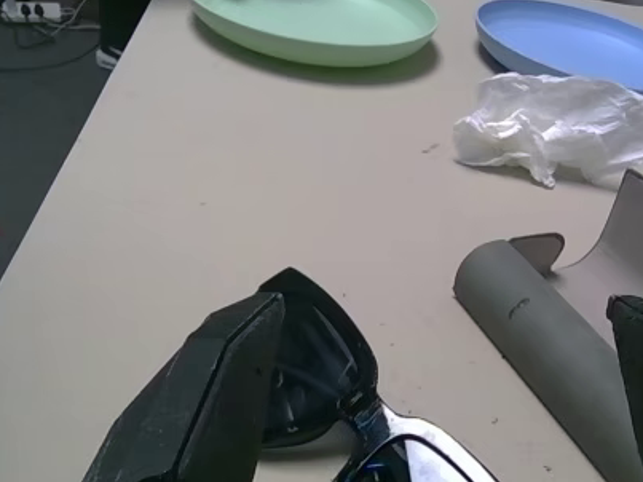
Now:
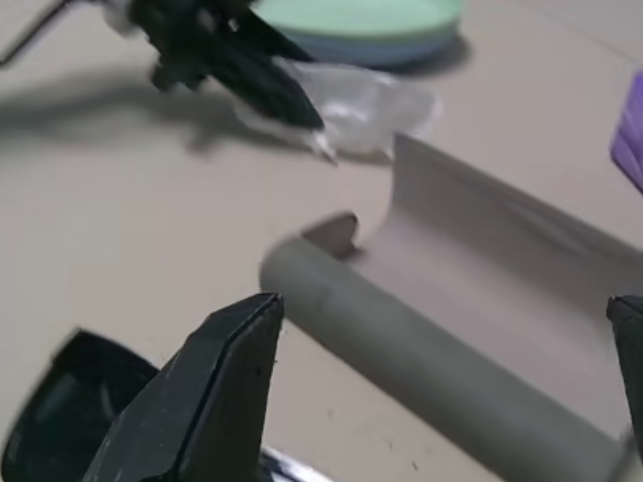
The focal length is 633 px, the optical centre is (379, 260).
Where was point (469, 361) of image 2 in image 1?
out of view
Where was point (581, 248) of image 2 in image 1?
out of view
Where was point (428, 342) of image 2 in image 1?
[619, 381]
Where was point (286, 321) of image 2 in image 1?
[470, 321]
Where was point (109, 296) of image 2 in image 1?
[315, 250]
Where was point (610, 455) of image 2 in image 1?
out of view
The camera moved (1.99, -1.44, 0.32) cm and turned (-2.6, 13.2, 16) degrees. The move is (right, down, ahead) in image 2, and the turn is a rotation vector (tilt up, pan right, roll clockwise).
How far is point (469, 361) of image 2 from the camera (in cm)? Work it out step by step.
In image 1: out of view, so can't triangulate
Depth ≈ 21.6 cm
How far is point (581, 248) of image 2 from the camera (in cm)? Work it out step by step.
In image 1: out of view, so can't triangulate
Depth ≈ 25.2 cm
